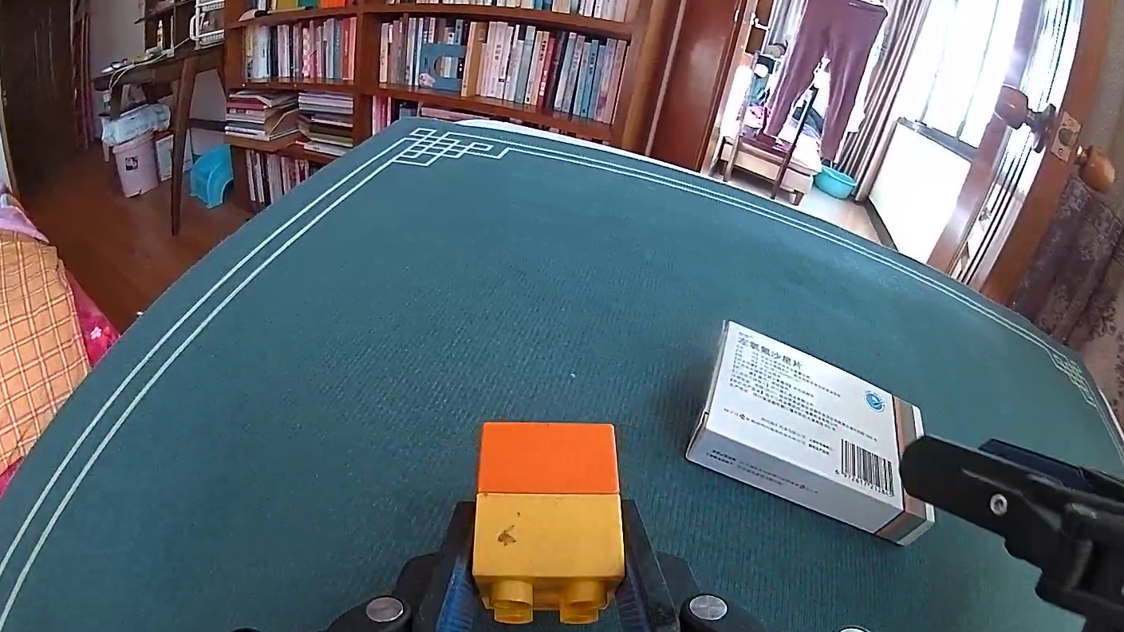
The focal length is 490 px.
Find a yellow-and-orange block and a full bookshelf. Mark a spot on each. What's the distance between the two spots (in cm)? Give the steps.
Yellow-and-orange block: pixel (548, 513), depth ≈ 10.2 cm
Full bookshelf: pixel (468, 10), depth ≈ 93.5 cm
Offset in the image plane ≈ 97.2 cm
Depth offset = 93.5 - 10.2 = 83.3 cm
Distance = √(offset in the image plane² + depth offset²) = √(97.2² + 83.3²) = 128.0 cm
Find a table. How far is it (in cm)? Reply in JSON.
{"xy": [404, 337], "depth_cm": 19.0}
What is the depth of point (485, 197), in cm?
28.1
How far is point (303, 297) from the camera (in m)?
0.199
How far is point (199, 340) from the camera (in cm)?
17.2
